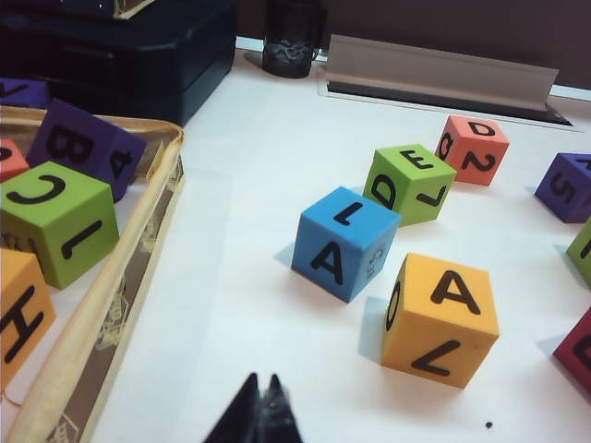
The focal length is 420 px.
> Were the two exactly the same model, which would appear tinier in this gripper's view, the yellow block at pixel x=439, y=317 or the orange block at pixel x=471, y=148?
the orange block
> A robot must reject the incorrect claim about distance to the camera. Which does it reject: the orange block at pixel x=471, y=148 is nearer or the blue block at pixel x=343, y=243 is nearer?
the orange block is nearer
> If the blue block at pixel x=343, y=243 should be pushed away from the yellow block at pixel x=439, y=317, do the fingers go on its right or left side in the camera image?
right
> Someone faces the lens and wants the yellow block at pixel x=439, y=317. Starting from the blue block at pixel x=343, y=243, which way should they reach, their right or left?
left
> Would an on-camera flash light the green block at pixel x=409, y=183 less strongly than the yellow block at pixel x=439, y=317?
yes
